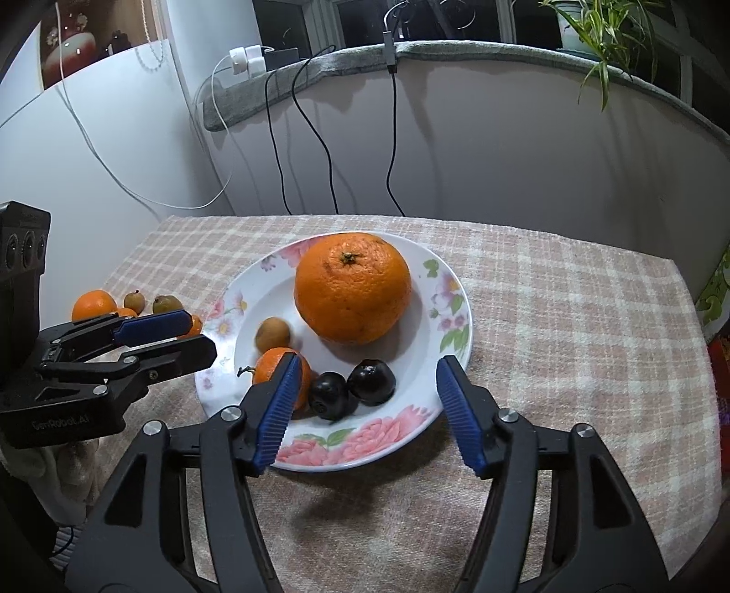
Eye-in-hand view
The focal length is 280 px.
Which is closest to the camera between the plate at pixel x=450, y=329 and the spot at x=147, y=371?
The spot at x=147, y=371
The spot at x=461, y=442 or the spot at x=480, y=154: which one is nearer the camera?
The spot at x=461, y=442
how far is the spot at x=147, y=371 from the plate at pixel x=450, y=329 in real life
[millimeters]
157 mm
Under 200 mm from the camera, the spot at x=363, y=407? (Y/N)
Y
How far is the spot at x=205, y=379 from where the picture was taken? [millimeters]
147 mm
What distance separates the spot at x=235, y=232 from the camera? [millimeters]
332 mm
